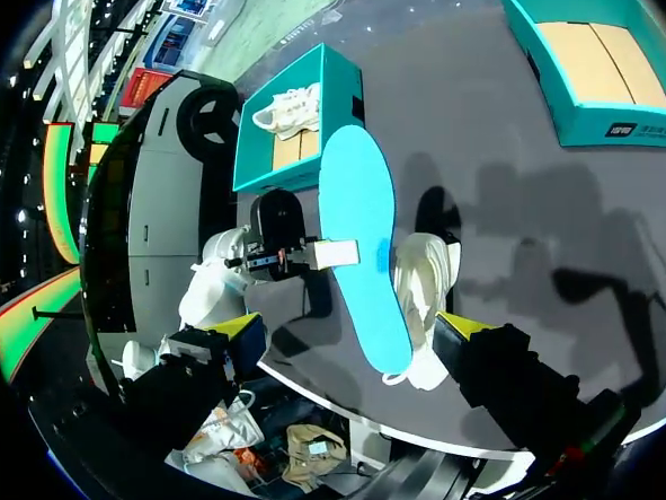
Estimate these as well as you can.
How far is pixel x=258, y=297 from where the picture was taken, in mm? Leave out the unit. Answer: 824
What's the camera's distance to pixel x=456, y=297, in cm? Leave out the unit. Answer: 37
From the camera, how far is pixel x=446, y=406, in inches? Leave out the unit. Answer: 15
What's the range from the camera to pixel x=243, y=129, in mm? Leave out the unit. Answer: 642
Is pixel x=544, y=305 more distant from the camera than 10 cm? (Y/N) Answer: Y
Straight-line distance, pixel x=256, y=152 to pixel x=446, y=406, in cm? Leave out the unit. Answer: 85
